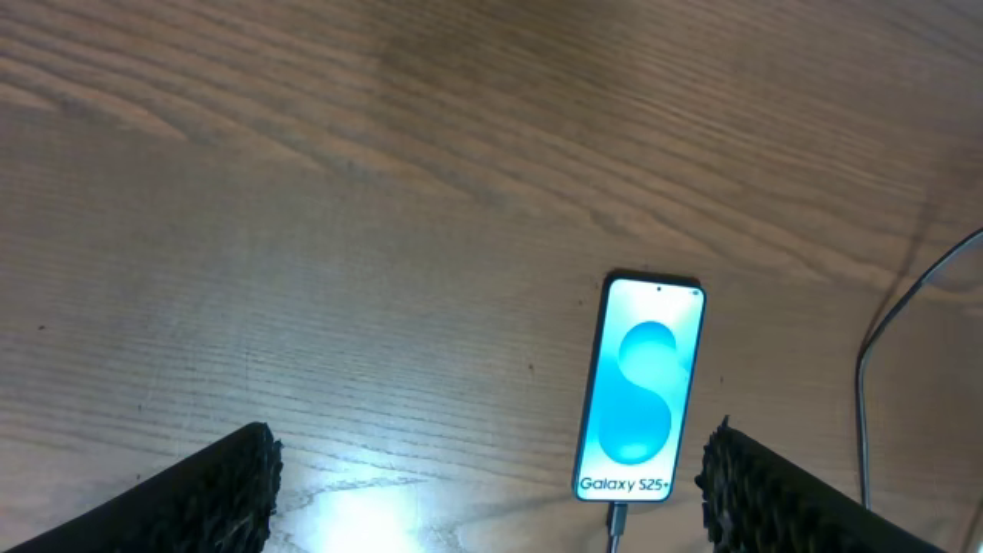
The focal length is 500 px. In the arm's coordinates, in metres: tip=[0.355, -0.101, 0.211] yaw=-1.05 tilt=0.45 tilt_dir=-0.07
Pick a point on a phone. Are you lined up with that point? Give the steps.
Phone: at (650, 317)
Spot straight below the gripper: (399, 302)
Gap right in the picture ≈ 0.165 m
Gap up in the picture ≈ -0.013 m
Picture right, in the arm's axes = (cos(yaw), sin(yaw)) = (cos(-1.05), sin(-1.05)) = (0.498, -0.867)
Picture up, in the arm's axes = (-sin(yaw), cos(yaw)) = (0.867, 0.498)
Move = gap right × picture right + gap up × picture up = 0.165 × (0.498, -0.867) + (-0.013) × (0.867, 0.498) = (0.071, -0.150) m
New position = tip + move = (0.355, -0.101) + (0.071, -0.150) = (0.426, -0.251) m
Distance to move = √(0.071² + (-0.150)²) = 0.166 m
Lined up (within 0.02 m)? 0.166 ≥ 0.02, so no
